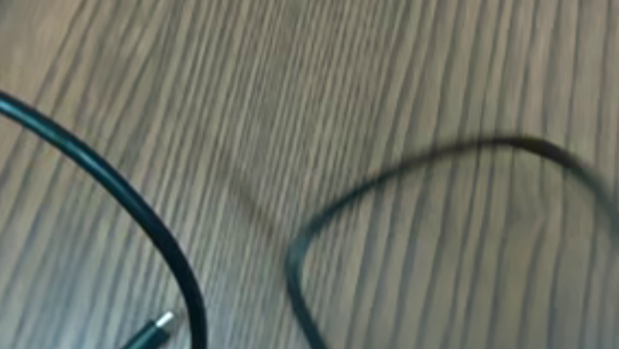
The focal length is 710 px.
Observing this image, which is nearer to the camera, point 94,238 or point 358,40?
point 94,238

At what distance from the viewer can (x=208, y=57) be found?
290 mm

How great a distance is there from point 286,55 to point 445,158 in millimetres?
76

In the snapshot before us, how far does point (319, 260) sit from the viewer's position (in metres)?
0.27

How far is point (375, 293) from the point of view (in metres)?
0.26

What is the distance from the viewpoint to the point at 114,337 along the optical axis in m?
0.26

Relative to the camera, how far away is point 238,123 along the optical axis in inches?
11.11

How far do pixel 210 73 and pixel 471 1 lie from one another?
0.11 meters

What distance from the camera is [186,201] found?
274mm

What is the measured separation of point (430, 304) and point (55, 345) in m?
0.14

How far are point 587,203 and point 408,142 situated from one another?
2.81 inches

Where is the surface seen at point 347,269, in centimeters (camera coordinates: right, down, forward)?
(1.4, 3.6, 26.5)

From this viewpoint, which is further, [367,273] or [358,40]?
[358,40]

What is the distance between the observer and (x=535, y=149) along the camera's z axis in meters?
0.28

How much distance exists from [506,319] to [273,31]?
146mm

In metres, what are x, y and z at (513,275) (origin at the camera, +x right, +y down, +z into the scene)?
(0.076, 0.038, 0.263)

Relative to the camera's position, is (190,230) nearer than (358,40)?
Yes

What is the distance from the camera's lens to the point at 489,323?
10.18 inches

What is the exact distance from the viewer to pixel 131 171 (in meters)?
0.28

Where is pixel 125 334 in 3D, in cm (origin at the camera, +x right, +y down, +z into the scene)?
(-6.9, 6.0, 26.0)
